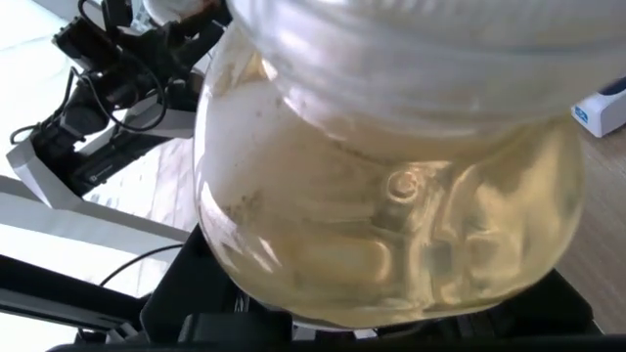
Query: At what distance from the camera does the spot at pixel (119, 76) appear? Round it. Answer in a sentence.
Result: It's 17 inches away.
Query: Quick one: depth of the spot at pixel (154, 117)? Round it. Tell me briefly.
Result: Estimated at 19 inches.
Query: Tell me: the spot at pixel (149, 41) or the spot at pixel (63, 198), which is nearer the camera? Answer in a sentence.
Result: The nearer one is the spot at pixel (149, 41).
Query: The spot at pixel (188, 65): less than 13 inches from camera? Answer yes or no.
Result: No
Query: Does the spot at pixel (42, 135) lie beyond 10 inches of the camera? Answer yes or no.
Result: Yes
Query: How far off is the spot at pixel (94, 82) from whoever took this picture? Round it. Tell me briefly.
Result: 17 inches, roughly.
